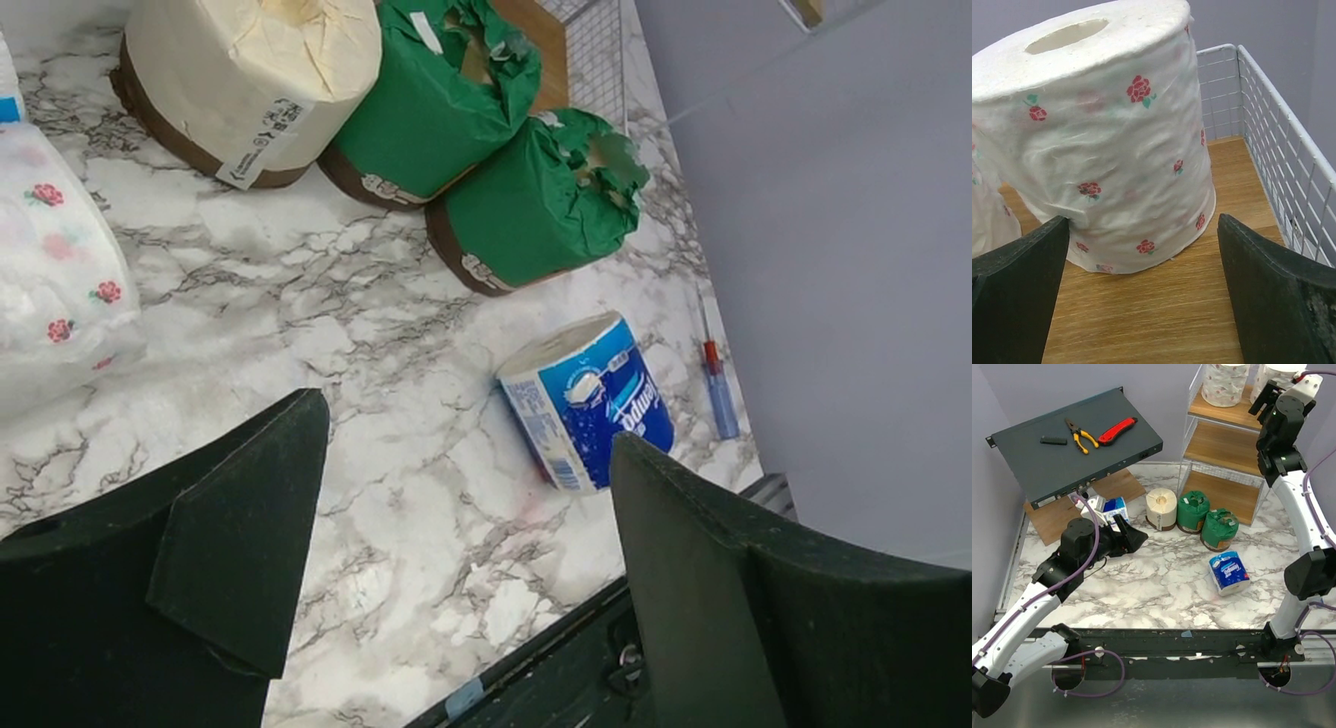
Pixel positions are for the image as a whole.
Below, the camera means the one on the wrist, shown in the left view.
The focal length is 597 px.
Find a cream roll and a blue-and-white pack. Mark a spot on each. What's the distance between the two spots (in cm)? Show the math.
Cream roll: pixel (251, 69), depth ≈ 28.1 cm
Blue-and-white pack: pixel (585, 403), depth ≈ 42.7 cm
Difference in the image plane ≈ 24.8 cm
Depth difference = 42.7 - 28.1 = 14.6 cm
Straight-line distance = sqrt(difference in the image plane^2 + depth difference^2) = sqrt(24.8^2 + 14.6^2) = 28.8 cm
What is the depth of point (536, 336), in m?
0.539
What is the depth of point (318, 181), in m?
0.420
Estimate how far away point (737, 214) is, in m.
0.765
